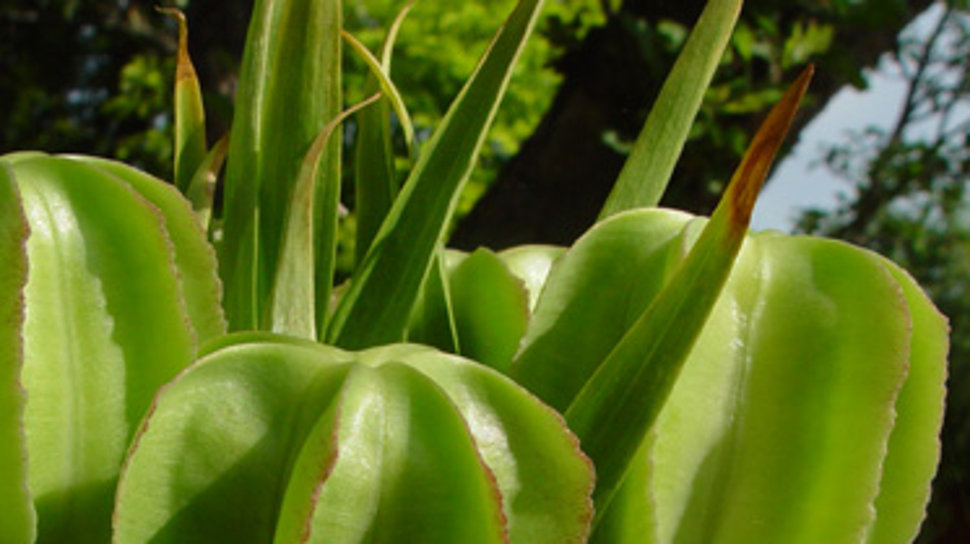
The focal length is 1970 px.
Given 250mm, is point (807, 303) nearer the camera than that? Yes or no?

Yes.

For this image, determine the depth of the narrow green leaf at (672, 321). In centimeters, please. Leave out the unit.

12.6

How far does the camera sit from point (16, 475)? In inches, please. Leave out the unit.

5.0

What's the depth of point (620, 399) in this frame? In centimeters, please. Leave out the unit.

12.9

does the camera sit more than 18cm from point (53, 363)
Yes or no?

No.

